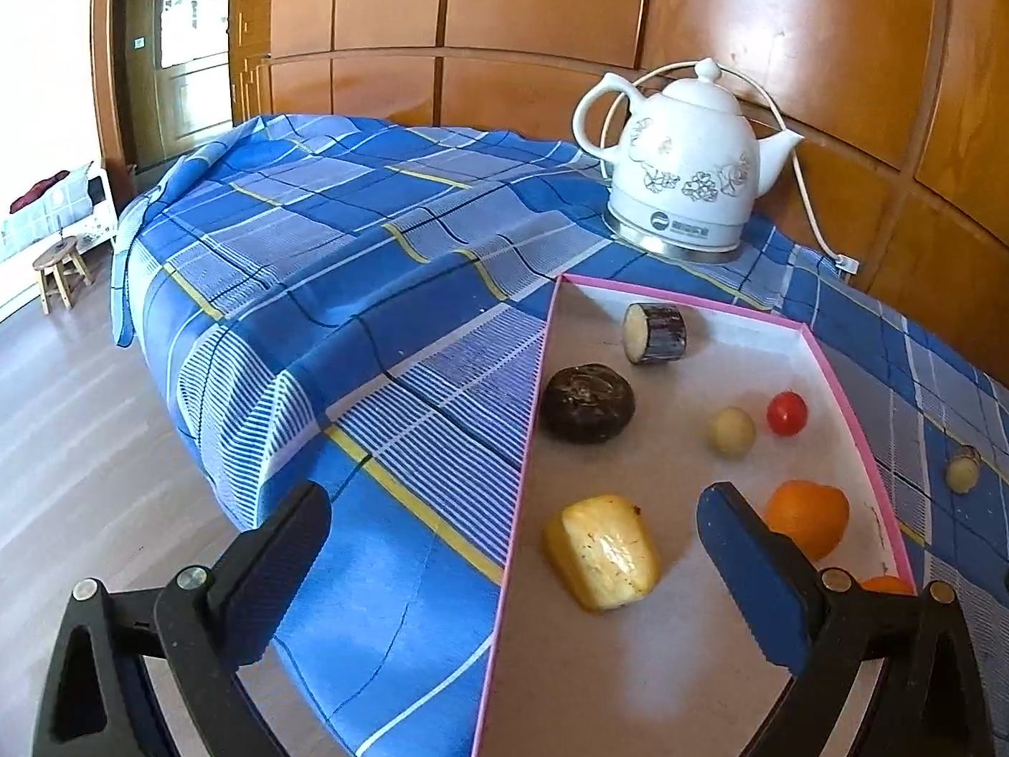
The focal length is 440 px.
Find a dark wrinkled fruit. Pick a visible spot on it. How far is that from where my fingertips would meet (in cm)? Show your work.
Where the fingertips would meet: pixel (511, 468), depth ≈ 13.1 cm
Dark wrinkled fruit: pixel (586, 402), depth ≈ 20.1 cm
Forward = object depth - fingertip depth = 20.1 - 13.1 = 7.0 cm
Right of the fingertips ≈ 3.4 cm
Down from the fingertips ≈ -1.2 cm
Total distance = √(forward² + right² + down²) = √(7.0² + 3.4² + (-1.2)²) = 7.9 cm
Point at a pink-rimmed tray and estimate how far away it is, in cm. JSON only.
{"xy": [653, 690], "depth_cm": 11.9}
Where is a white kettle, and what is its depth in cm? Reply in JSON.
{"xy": [689, 163], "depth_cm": 33.9}
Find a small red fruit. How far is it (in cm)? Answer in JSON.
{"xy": [785, 409], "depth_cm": 21.2}
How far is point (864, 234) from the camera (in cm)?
41.0
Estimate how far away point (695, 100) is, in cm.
33.0
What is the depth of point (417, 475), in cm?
18.8
